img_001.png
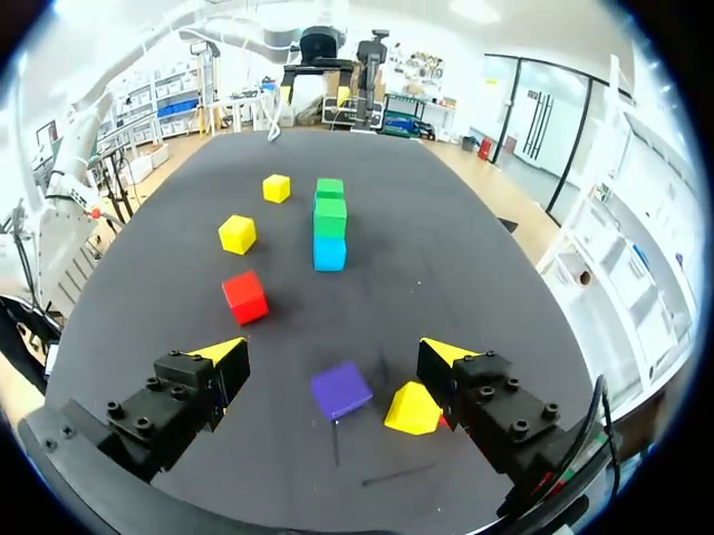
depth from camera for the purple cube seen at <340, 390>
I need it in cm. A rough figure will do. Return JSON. {"answer_cm": 13}
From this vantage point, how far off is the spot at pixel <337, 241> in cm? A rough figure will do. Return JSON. {"answer_cm": 23}
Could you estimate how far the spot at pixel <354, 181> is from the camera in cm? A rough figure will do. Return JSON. {"answer_cm": 40}
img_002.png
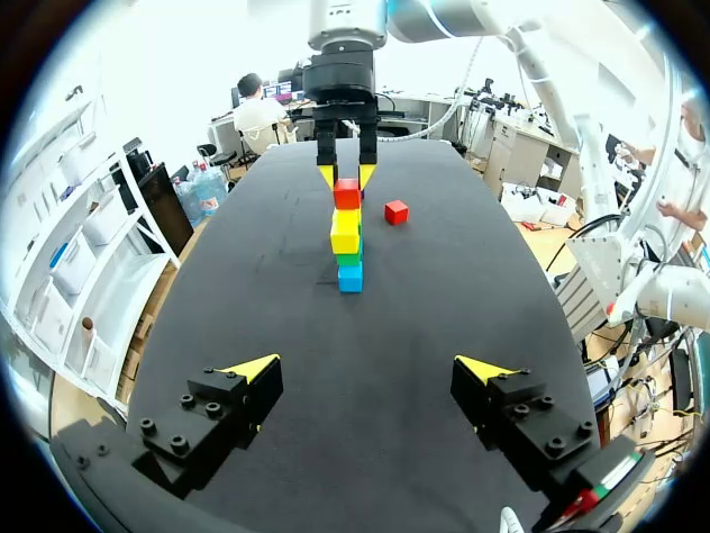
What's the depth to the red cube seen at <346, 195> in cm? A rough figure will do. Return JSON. {"answer_cm": 29}
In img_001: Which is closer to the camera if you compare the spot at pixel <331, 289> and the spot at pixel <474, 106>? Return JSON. {"answer": "spot at pixel <331, 289>"}
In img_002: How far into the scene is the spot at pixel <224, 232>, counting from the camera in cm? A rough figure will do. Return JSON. {"answer_cm": 44}
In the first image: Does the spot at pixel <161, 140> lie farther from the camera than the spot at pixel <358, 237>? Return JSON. {"answer": true}
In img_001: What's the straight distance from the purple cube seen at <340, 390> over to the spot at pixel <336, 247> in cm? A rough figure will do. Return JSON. {"answer_cm": 13}
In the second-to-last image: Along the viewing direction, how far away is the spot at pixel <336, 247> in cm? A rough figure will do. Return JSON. {"answer_cm": 23}
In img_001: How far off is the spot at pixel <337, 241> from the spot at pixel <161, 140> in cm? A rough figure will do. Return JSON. {"answer_cm": 479}
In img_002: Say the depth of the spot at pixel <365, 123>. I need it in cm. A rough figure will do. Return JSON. {"answer_cm": 24}
